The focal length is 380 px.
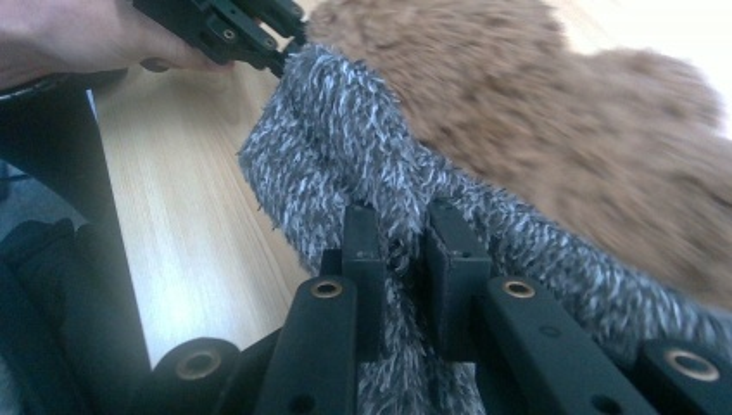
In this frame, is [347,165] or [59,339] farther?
[59,339]

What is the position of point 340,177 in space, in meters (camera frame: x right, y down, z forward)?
(-0.008, -0.009, 0.119)

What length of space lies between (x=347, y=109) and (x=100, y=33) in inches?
7.01

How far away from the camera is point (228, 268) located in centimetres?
23.5

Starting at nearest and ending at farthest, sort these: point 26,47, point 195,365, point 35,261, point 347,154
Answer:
point 195,365 < point 347,154 < point 26,47 < point 35,261

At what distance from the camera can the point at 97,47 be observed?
21.2 centimetres

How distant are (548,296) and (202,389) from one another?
0.197 feet

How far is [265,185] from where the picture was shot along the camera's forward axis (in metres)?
0.13

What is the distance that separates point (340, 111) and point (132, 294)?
20.2 cm

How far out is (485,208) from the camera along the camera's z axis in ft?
0.38

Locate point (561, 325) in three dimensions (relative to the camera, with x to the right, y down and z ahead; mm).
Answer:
(32, 19, 61)

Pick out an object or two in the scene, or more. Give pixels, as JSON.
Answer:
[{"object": "brown plush toy", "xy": [586, 111]}]

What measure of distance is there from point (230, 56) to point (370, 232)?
0.17 m

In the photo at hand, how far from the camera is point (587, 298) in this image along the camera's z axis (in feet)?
0.30

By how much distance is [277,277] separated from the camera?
0.23 meters

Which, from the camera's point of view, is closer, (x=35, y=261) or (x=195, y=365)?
(x=195, y=365)

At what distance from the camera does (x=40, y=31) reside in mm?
205

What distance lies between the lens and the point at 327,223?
0.11 m
